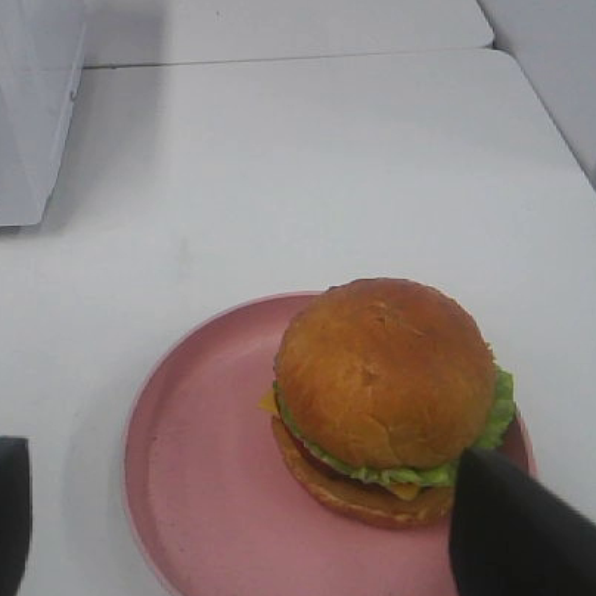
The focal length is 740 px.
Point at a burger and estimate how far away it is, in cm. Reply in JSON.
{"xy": [388, 387], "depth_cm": 30.4}
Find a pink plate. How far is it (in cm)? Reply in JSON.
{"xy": [297, 580], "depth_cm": 33.6}
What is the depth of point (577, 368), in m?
0.427
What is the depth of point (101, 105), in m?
0.648
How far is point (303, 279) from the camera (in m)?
0.485
